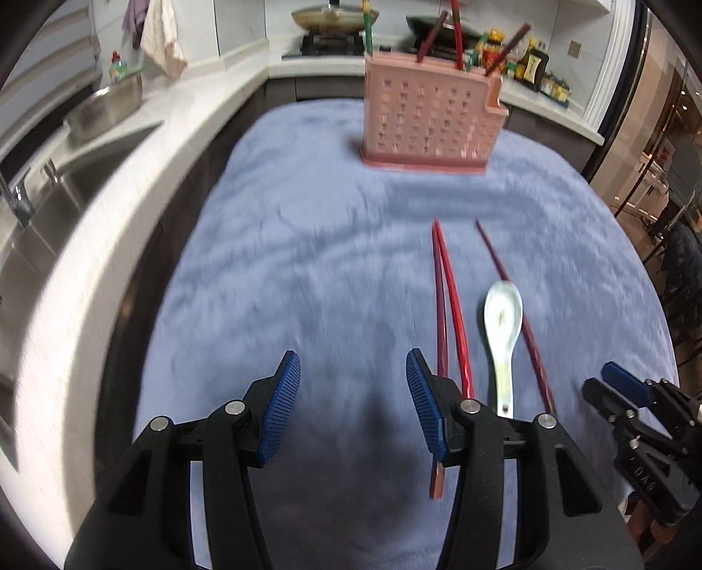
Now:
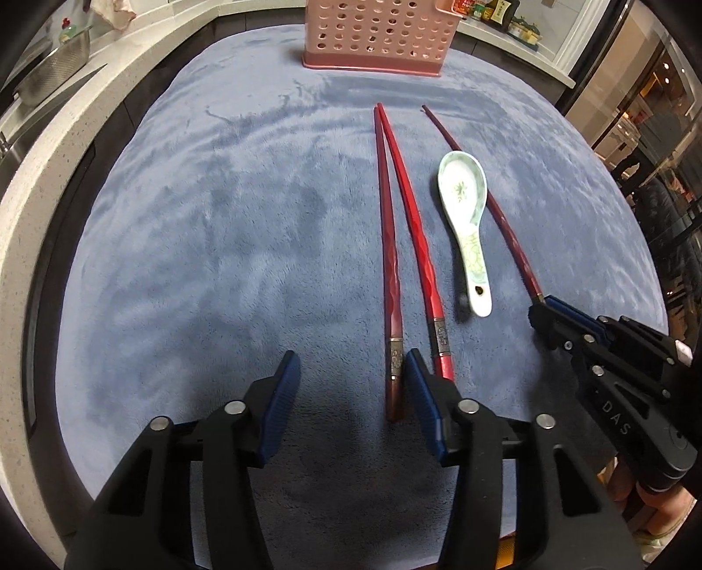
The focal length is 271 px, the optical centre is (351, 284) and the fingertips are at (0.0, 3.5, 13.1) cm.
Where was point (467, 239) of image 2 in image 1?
[501, 364]
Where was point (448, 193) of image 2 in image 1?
[491, 323]
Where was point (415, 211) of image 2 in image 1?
[464, 341]
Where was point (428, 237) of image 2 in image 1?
[472, 364]
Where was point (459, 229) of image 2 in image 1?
[496, 356]
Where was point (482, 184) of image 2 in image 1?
[519, 312]
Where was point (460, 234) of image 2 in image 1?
[497, 361]
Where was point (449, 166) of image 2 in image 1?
[494, 298]
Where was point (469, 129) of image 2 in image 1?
[512, 243]
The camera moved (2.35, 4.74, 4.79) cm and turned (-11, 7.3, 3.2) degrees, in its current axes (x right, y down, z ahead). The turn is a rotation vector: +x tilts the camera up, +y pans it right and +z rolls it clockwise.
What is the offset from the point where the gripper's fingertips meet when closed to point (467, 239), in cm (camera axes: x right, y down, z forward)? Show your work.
Same point in image 1: (501, 364)
Lens distortion: too large to triangulate
Depth by eye ≈ 15.0 cm
Right of the camera ≈ 6.9 cm
Down from the camera ≈ -2.7 cm
From the fingertips = (right, down, depth) − fingertips = (6.9, -2.7, 15.0) − (0.0, 3.5, 13.1) = (6.9, -6.2, 1.9) cm
If I closed now, would that point be between the fingertips? no
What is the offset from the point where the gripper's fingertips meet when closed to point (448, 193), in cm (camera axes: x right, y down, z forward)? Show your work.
Same point in image 1: (491, 323)
Lens distortion: too large to triangulate
Depth by eye ≈ 16.6 cm
Right of the camera ≈ 6.5 cm
Down from the camera ≈ -6.1 cm
From the fingertips = (right, down, depth) − fingertips = (6.5, -6.1, 16.6) − (0.0, 3.5, 13.1) = (6.5, -9.6, 3.5) cm
If I closed now, would that point be between the fingertips? no
